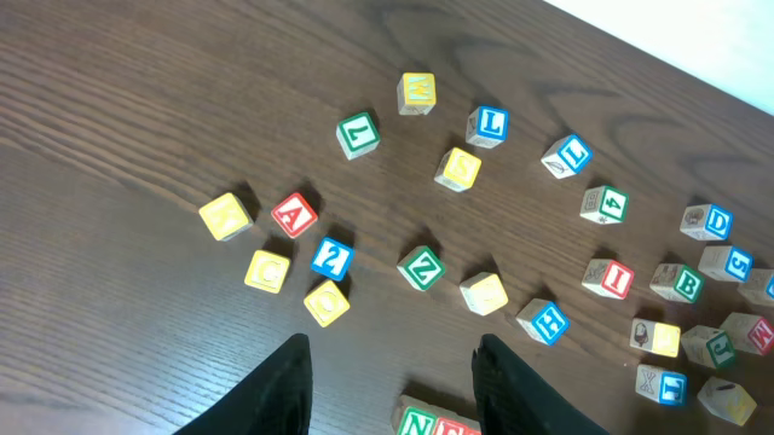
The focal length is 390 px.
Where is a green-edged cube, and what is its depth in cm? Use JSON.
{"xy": [358, 138], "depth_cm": 35.2}
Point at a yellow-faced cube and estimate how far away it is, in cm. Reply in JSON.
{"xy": [327, 302], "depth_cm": 33.6}
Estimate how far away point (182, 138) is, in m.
0.354
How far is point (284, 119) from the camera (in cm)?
37.2
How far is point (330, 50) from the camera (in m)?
0.386
